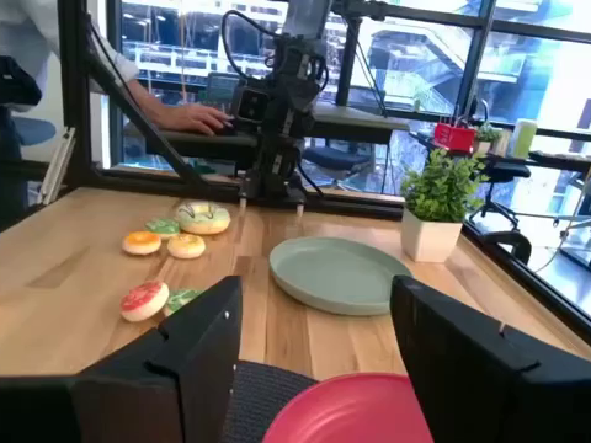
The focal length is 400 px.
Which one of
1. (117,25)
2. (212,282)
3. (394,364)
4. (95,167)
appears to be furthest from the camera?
(117,25)

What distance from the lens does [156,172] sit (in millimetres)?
791

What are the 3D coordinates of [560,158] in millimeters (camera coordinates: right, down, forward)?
(1722, -412, 2640)

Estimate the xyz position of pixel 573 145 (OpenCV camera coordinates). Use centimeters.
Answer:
(223.7, -61.0, 327.8)

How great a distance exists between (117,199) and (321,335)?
0.47 metres

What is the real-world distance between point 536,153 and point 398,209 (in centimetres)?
228.0

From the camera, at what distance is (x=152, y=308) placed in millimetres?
375

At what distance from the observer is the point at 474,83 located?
320.1 centimetres

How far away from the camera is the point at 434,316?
82mm

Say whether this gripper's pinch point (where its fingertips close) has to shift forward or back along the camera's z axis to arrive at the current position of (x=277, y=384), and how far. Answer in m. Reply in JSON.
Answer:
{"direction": "forward", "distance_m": 0.222}

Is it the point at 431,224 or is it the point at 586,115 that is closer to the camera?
the point at 431,224

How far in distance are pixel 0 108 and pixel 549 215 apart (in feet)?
12.61

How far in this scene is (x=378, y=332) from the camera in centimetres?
42.4

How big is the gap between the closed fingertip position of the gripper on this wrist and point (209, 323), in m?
0.04

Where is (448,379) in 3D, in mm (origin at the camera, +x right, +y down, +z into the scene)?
(30, 31, 78)

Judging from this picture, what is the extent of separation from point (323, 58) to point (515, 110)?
327.2 cm

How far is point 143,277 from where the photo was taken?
464mm

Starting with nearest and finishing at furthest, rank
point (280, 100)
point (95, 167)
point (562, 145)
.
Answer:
1. point (280, 100)
2. point (95, 167)
3. point (562, 145)

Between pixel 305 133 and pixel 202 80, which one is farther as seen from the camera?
pixel 202 80

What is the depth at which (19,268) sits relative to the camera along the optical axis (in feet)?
1.45

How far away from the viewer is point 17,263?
17.83 inches

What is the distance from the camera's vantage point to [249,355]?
1.196ft

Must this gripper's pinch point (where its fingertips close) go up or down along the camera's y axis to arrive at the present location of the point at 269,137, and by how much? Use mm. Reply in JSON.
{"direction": "up", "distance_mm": 140}

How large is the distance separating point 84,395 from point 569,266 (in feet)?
12.06

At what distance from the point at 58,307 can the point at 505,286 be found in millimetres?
565

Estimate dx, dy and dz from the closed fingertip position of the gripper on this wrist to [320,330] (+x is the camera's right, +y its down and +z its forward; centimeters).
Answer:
(1.9, 9.4, 30.6)

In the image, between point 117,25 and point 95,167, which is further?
point 117,25
